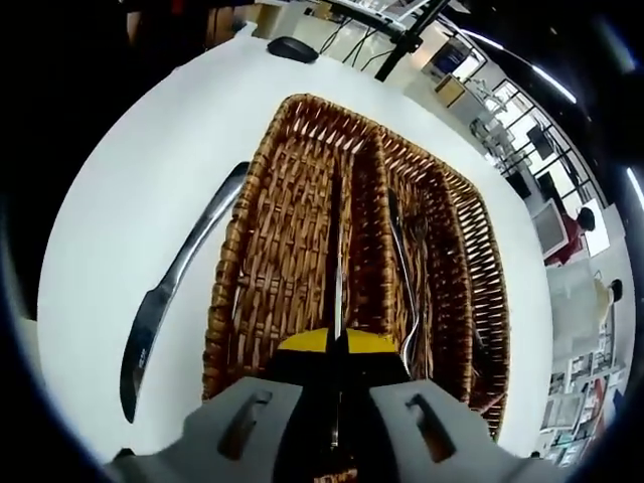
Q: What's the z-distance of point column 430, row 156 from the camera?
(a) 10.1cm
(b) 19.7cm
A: (b)
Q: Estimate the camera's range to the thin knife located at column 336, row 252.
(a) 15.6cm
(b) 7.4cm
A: (a)
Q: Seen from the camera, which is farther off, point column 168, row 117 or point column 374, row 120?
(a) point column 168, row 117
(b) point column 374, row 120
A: (b)
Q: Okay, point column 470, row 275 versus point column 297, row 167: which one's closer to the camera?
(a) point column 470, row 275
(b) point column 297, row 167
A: (b)
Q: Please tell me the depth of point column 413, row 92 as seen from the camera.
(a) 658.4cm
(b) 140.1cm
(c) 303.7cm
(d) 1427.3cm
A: (c)
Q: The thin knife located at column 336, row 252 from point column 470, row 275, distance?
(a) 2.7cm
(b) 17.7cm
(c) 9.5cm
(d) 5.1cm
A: (b)
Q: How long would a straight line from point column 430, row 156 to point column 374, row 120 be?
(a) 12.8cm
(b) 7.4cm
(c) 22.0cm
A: (a)
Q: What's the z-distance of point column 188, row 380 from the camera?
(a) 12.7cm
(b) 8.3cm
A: (b)
